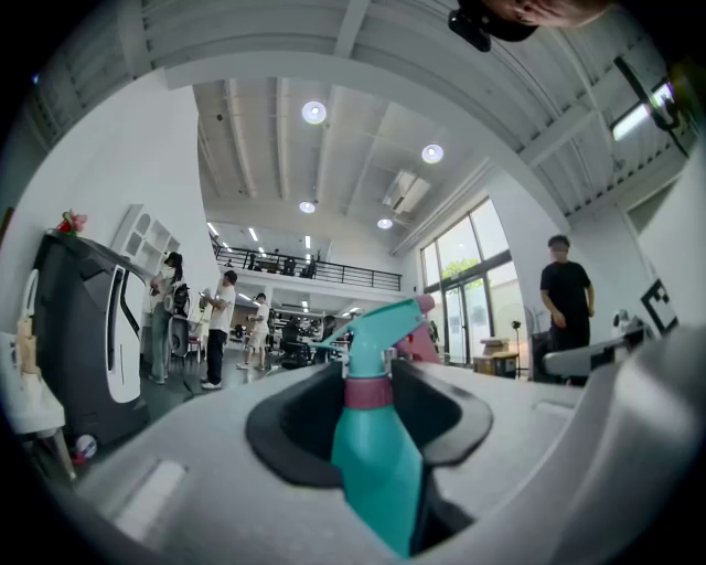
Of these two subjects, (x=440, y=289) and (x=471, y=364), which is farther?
(x=440, y=289)

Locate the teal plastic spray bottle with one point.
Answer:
(375, 465)

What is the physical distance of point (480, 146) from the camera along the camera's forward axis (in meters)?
3.246

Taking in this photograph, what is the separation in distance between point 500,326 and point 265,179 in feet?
26.948

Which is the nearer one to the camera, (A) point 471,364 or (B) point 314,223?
(A) point 471,364

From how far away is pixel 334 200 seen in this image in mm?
6073

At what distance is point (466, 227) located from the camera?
173.68 inches

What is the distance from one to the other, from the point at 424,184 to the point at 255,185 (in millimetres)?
5941

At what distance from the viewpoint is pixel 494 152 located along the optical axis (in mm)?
2871

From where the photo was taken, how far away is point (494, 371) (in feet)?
7.213

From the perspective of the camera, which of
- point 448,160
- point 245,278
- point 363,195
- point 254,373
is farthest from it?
point 363,195

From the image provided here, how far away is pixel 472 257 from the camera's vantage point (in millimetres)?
4090

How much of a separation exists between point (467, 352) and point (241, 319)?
29.203 feet

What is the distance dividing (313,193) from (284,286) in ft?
11.883

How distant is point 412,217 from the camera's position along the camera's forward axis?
5.991m

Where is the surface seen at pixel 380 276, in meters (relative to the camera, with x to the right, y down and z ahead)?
(0.743, -0.045, 6.680)

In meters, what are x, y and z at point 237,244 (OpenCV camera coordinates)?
(-6.192, -1.657, 7.112)

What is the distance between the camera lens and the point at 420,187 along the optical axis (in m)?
4.301
